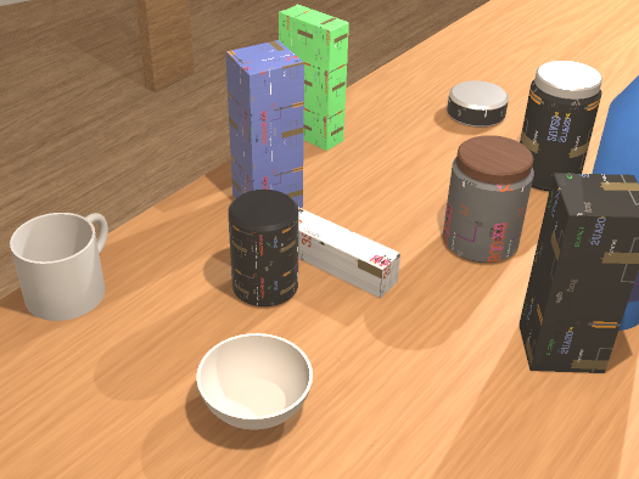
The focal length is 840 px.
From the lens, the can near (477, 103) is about 121 cm away.
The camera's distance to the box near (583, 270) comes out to 77 cm.
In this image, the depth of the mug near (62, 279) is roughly 86 cm.
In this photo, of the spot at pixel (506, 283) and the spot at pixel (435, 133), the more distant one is the spot at pixel (435, 133).
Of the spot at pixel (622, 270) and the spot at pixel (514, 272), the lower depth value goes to the spot at pixel (622, 270).
